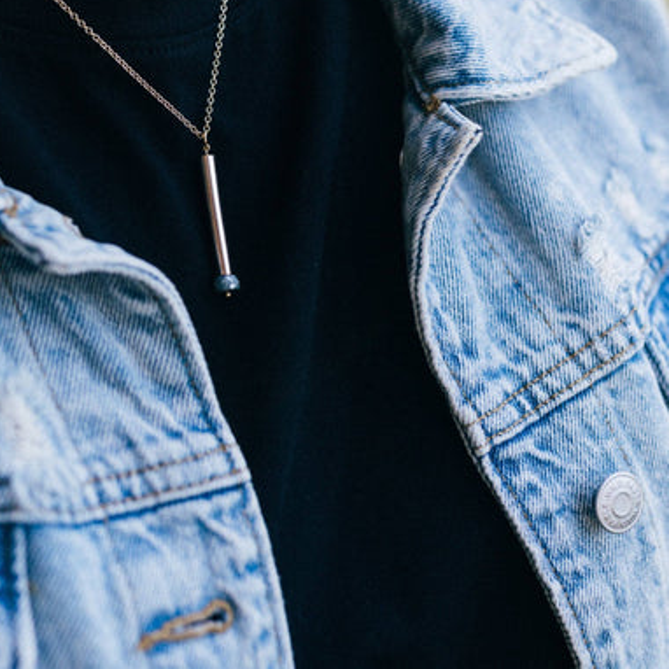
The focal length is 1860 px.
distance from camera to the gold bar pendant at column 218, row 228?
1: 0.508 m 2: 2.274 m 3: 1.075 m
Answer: 1
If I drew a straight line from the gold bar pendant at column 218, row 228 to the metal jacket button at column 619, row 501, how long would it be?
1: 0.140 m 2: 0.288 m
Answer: 1
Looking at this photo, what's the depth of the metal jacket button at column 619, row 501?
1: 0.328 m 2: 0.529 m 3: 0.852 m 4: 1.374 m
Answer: 2
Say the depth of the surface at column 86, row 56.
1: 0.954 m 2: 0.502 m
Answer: 2
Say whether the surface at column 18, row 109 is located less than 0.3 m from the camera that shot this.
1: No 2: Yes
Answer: 1
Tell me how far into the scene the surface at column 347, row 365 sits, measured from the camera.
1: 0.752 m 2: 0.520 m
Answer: 2
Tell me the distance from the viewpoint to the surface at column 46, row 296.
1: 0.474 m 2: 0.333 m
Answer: 1
